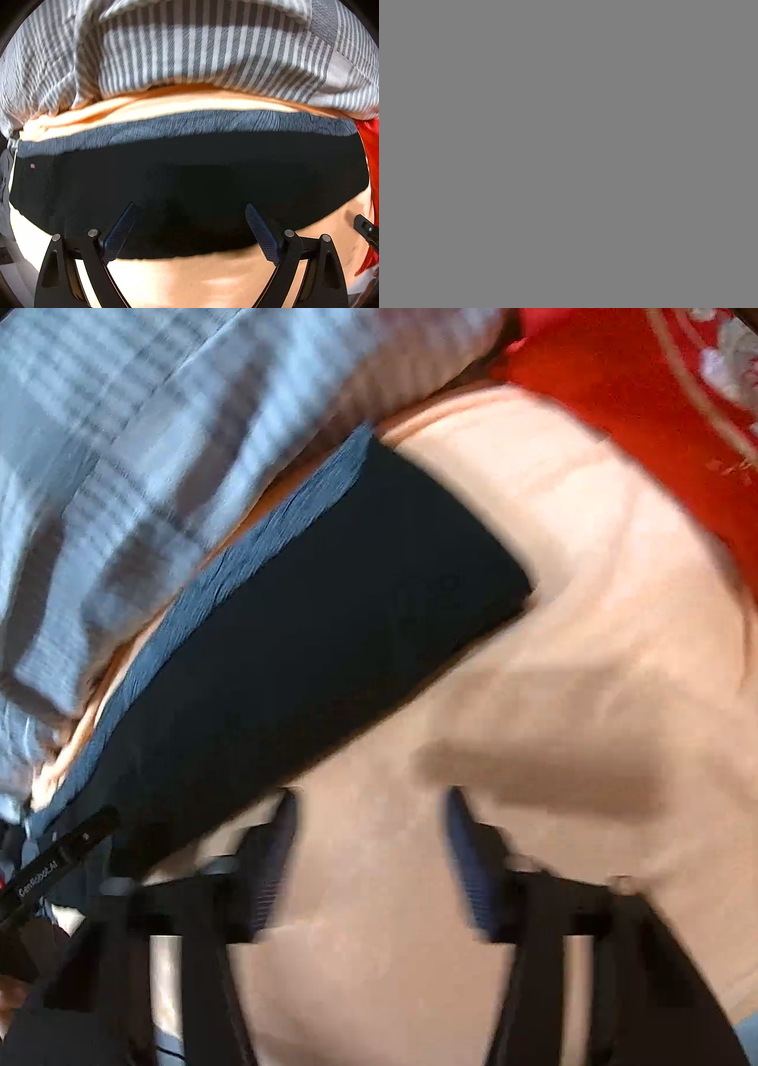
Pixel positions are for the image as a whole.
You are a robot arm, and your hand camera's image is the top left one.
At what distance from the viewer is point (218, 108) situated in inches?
7.59

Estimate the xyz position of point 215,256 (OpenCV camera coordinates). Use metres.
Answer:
(0.030, 0.110, 0.137)

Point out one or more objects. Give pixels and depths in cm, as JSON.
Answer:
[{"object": "peach sheet", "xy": [180, 279], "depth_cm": 13.0}, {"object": "black pants", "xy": [190, 170], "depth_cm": 16.6}]

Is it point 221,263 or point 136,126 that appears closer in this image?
point 221,263

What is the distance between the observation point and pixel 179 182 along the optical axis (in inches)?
6.42

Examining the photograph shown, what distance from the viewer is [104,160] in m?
0.180

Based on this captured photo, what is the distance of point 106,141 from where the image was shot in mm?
190

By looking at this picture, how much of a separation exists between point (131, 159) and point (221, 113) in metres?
0.134

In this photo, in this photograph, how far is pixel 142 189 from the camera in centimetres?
16.3

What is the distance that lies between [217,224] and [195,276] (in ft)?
0.242

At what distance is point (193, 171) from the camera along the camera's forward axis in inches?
6.52

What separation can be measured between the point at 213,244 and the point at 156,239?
2.52 inches

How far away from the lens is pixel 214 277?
12.8cm

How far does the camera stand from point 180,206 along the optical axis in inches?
6.13

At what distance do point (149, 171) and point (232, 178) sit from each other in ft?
0.316

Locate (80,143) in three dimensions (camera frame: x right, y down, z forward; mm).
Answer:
(-186, -27, 196)
